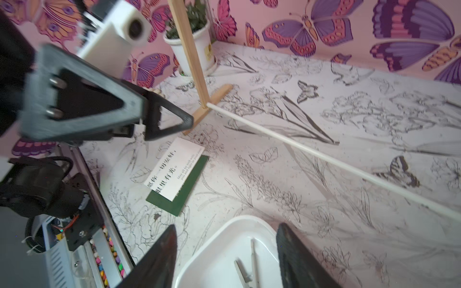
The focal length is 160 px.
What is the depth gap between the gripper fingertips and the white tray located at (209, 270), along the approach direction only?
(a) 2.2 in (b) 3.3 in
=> b
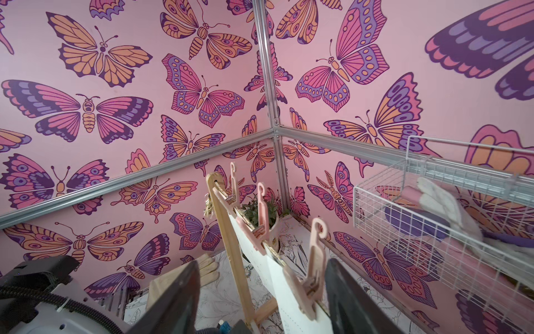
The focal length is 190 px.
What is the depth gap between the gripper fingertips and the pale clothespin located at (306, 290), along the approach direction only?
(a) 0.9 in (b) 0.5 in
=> a
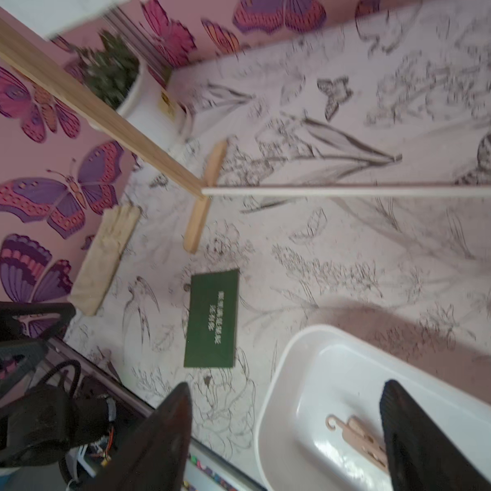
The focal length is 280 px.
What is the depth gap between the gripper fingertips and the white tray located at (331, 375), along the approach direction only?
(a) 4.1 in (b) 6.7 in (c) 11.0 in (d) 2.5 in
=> b
